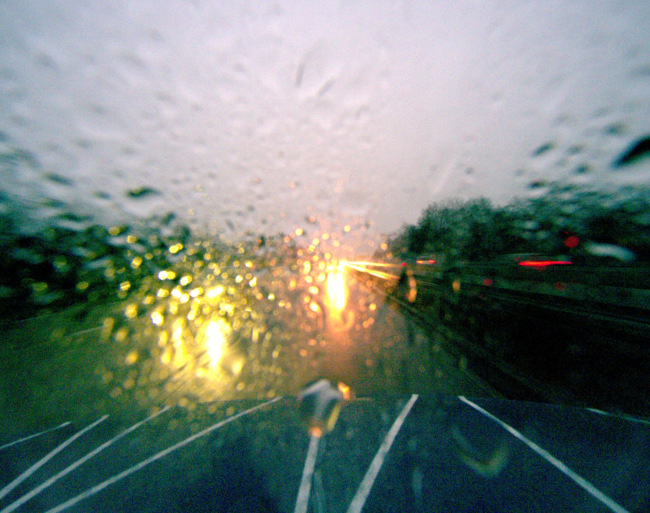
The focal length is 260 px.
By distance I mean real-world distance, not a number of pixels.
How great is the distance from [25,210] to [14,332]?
7.59 m

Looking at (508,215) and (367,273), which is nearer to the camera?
(367,273)

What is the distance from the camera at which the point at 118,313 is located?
9.49 meters

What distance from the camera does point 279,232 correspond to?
231ft

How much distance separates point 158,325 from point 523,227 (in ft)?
179

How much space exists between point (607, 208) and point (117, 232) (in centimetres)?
5315

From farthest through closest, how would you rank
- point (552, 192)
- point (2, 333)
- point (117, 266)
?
point (552, 192)
point (117, 266)
point (2, 333)

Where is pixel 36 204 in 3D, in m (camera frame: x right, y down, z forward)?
(-12.85, -2.28, 11.92)

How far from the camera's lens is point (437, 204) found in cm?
7571

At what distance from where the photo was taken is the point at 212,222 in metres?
36.5

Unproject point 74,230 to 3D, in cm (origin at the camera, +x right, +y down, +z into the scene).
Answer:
(-1471, -150, 1567)

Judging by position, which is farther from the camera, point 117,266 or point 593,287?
point 117,266

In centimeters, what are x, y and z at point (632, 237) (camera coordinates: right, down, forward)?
(3593, -220, 3062)

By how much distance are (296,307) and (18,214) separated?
1292 centimetres

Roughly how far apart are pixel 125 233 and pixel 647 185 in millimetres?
57217

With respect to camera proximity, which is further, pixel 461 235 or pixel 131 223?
pixel 461 235

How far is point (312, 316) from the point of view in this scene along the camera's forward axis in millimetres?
7687

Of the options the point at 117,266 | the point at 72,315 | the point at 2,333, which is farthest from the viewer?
the point at 117,266

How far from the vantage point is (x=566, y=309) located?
23.1 feet

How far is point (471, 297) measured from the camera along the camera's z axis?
20.5ft

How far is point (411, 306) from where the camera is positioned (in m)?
8.58

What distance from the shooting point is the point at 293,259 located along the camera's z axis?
75.0m

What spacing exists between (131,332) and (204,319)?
2.01 meters
